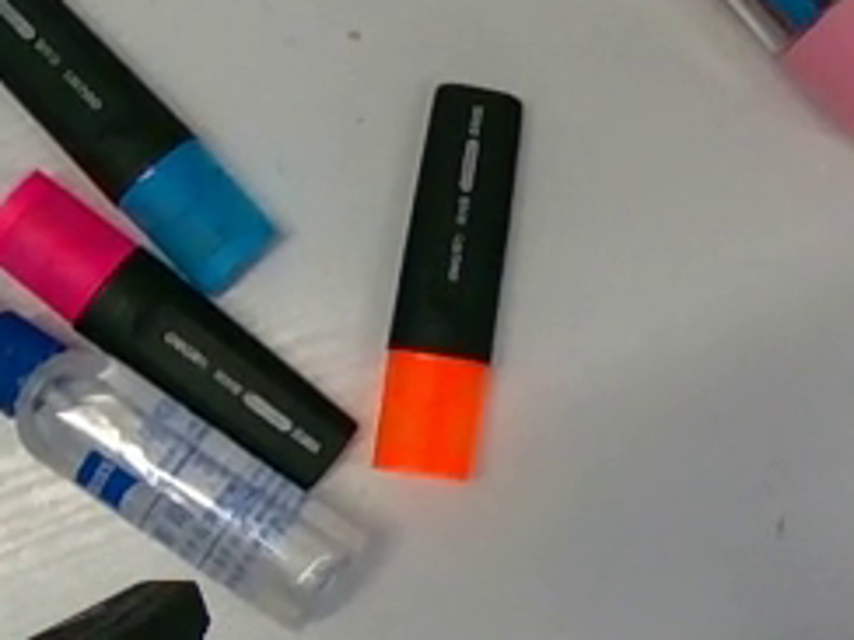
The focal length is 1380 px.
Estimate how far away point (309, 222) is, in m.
0.369
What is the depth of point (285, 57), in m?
0.367
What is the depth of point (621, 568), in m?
0.385
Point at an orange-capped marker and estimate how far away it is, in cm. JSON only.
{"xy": [463, 197], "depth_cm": 36.2}
